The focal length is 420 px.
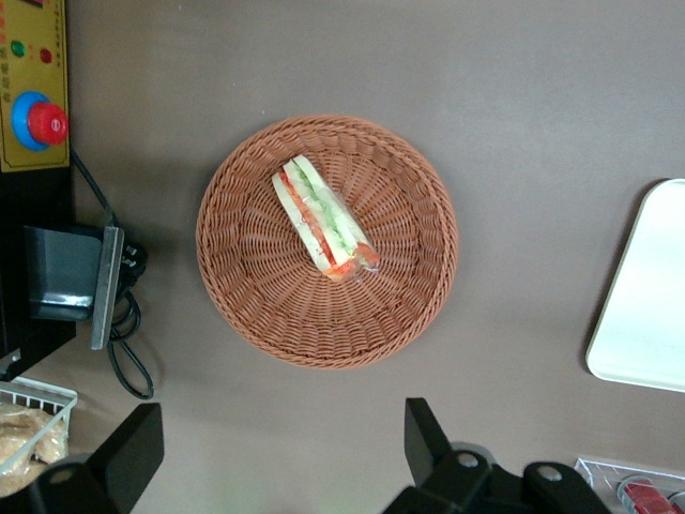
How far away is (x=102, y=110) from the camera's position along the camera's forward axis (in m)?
0.484

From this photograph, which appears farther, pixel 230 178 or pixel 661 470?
pixel 661 470

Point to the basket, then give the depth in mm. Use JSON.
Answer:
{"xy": [241, 311], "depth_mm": 503}

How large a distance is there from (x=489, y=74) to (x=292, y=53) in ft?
0.717

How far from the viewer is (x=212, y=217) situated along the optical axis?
0.461m

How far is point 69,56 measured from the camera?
1.535 feet

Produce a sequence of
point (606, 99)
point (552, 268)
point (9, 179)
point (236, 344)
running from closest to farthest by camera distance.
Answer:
point (9, 179) → point (606, 99) → point (552, 268) → point (236, 344)

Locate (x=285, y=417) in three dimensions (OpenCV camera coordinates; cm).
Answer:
(-8.6, 22.2, 59.5)

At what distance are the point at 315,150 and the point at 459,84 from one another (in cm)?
17.6

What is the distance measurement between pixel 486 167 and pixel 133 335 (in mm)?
509

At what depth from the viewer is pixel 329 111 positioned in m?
0.473

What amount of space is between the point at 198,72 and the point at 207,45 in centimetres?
3.0

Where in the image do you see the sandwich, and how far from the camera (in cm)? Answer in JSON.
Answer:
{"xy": [323, 220], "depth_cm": 41.6}

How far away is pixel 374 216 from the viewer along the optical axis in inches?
19.15

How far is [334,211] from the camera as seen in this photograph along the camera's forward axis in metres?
0.416

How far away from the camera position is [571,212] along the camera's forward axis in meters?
0.494

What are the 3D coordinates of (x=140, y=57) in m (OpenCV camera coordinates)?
(-0.231, -0.232, 0.466)

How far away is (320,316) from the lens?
53.3 cm

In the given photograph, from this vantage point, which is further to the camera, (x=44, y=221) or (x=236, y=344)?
(x=236, y=344)
